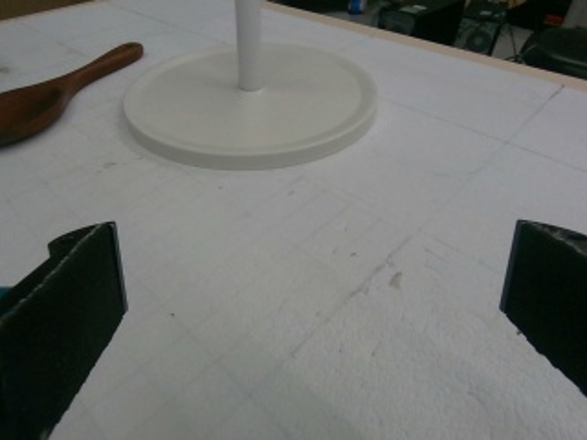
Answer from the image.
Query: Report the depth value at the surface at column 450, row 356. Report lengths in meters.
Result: about 0.17 meters
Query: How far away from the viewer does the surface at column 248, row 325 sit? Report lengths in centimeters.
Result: about 17 centimeters
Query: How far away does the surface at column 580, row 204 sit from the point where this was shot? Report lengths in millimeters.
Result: about 242 millimeters
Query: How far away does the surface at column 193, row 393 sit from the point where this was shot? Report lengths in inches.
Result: about 6 inches
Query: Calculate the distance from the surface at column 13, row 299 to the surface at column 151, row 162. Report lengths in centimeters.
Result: about 22 centimeters
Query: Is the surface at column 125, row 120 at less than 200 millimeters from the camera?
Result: no
